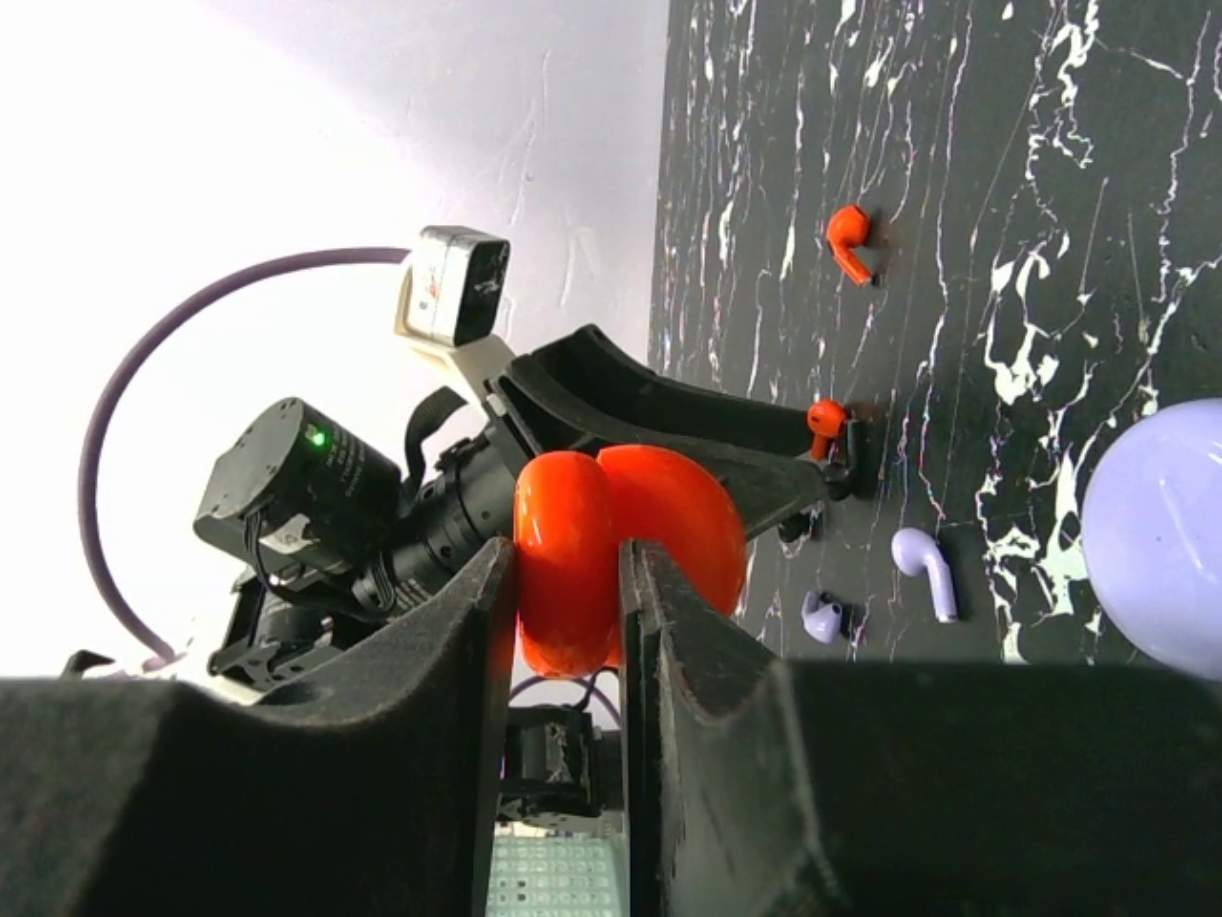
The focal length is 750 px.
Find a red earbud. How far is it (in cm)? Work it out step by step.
Pixel: (850, 224)
Opposite edges: (848, 207), (848, 276)
Size in pixels = 276 - 207 = 69 px
True size ≈ 2.6 cm
Depth = focal length · true size / size in pixels = 750 · 2.6 / 69 = 28.3 cm
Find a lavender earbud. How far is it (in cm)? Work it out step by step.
Pixel: (913, 553)
Opposite edges: (901, 529), (954, 622)
Size in pixels = √((954 - 901)² + (622 - 529)²) = 107 px
True size ≈ 3.3 cm
Depth = focal length · true size / size in pixels = 750 · 3.3 / 107 = 23.1 cm
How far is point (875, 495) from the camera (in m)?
0.280
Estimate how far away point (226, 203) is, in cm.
70.6
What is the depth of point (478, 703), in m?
0.092
